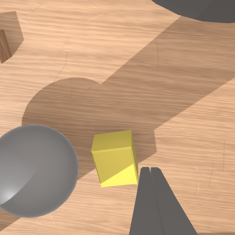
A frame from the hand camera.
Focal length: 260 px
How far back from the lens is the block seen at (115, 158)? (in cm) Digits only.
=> 19.0
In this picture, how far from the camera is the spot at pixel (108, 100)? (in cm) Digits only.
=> 19.4
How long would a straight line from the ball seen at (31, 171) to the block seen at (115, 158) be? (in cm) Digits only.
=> 6.2
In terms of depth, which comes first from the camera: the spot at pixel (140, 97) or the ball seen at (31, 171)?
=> ball seen at (31, 171)
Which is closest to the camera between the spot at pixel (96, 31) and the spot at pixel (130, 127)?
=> spot at pixel (96, 31)
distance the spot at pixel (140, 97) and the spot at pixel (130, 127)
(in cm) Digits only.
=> 2.7
